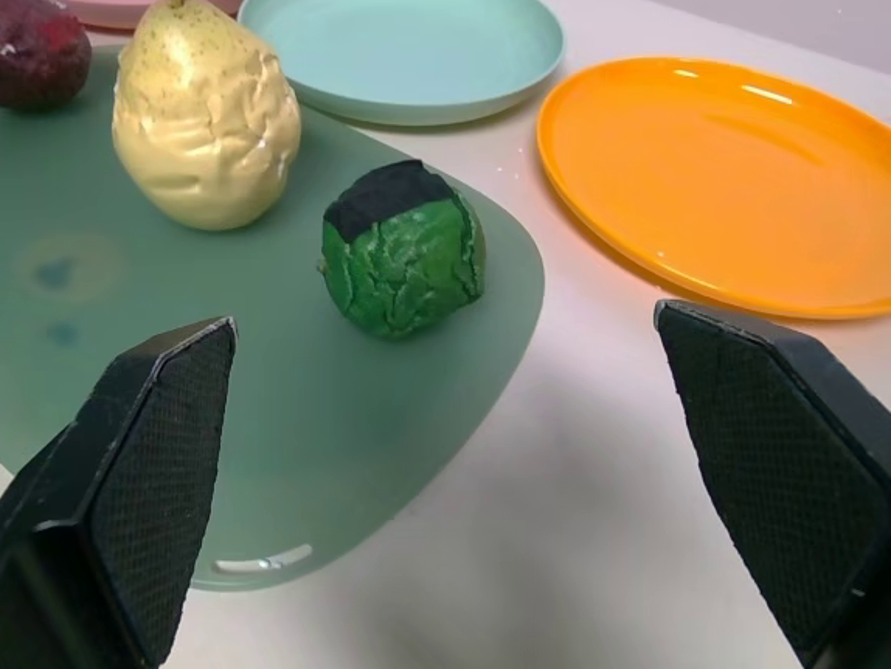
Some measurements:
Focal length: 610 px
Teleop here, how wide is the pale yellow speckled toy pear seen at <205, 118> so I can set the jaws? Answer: 7 cm.
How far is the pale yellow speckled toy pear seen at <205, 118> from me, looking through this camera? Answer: 21 cm.
